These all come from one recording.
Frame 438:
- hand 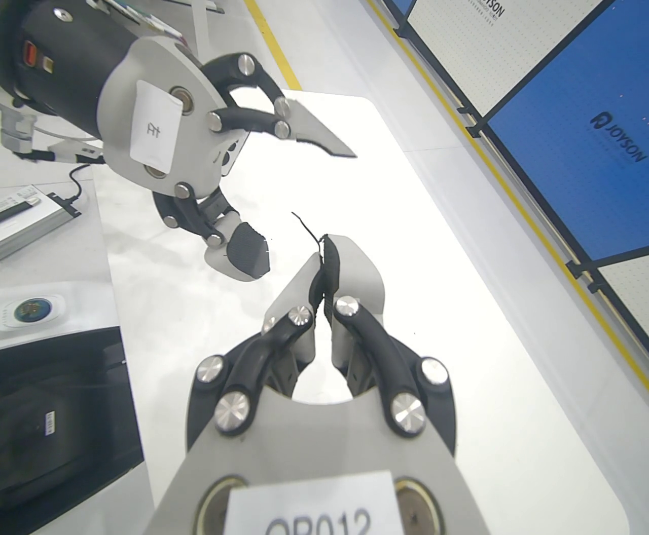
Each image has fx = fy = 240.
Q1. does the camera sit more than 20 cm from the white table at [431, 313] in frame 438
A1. yes

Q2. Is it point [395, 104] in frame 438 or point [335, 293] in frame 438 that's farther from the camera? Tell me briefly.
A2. Point [395, 104] in frame 438 is deeper.

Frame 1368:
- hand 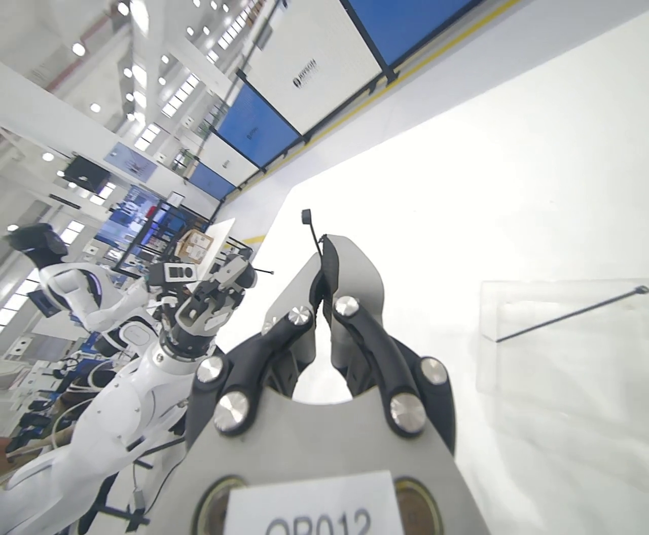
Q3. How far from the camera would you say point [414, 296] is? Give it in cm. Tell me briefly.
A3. Around 29.6 cm.

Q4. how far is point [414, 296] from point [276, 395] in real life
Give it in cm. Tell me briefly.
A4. Around 26.5 cm, point to point.

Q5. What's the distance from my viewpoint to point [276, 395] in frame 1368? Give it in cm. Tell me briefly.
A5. Maybe 6.3 cm.

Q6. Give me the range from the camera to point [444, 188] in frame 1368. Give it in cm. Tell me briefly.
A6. 34.4 cm from the camera.

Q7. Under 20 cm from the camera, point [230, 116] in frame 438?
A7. yes

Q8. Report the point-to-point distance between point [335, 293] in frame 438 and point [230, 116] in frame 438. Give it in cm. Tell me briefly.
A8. Best guess: 10.2 cm.

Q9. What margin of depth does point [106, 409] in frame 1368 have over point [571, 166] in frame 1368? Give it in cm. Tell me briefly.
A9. I'd say 5.6 cm.

